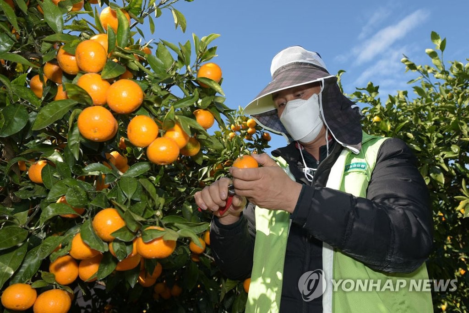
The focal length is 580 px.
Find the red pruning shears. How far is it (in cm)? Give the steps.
Pixel: (228, 200)
Edge pixels: (218, 212), (234, 186)
Size in the image = sqrt((234 - 218)^2 + (212 - 186)^2) = 31 px
True size: about 7.7 cm
Depth = focal length * true size / size in the image = 580 * 7.7 / 31 = 144.1 cm
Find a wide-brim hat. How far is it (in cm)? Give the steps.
Pixel: (329, 96)
Edge pixels: (271, 73), (361, 128)
Size in the image = sqrt((361 - 271)^2 + (128 - 73)^2) = 105 px
True size: about 29.9 cm
Depth = focal length * true size / size in the image = 580 * 29.9 / 105 = 165.2 cm
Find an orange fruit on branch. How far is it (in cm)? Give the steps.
Pixel: (155, 246)
Edge pixels: (136, 246), (175, 247)
Size in the image = sqrt((175 - 136)^2 + (247 - 246)^2) = 39 px
True size: about 7.4 cm
Depth = focal length * true size / size in the image = 580 * 7.4 / 39 = 110.1 cm
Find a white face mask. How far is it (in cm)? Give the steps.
Pixel: (303, 119)
Edge pixels: (302, 142), (303, 99)
Size in the image = sqrt((303 - 302)^2 + (142 - 99)^2) = 43 px
True size: about 11.9 cm
Depth = focal length * true size / size in the image = 580 * 11.9 / 43 = 160.5 cm
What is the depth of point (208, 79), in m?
1.195
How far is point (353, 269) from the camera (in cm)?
132.6
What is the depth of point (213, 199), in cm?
138.0
